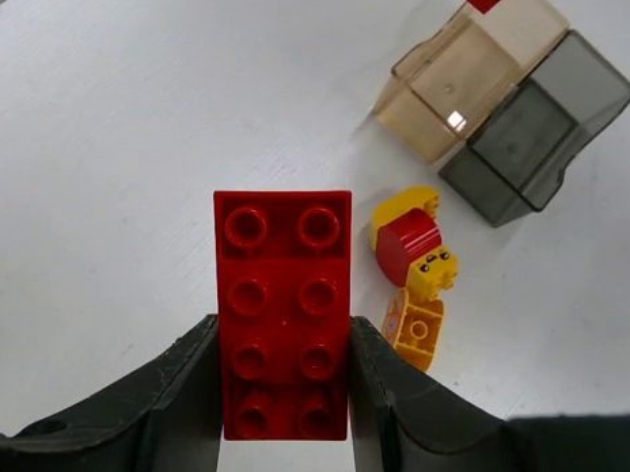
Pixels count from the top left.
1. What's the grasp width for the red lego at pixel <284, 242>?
3.1 centimetres
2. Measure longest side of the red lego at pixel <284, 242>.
6.1 centimetres
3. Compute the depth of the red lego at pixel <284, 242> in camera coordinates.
12.3 centimetres
